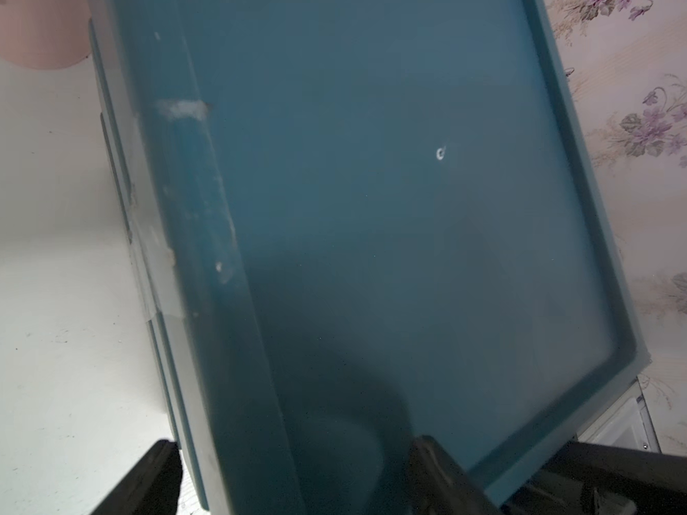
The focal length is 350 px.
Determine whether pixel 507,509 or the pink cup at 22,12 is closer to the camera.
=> pixel 507,509
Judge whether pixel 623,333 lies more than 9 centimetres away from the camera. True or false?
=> True.
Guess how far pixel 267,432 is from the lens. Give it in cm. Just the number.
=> 7.9
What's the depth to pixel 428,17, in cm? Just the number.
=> 14.1
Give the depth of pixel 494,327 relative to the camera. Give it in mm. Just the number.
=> 139
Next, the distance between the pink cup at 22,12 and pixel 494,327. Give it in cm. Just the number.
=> 31.3
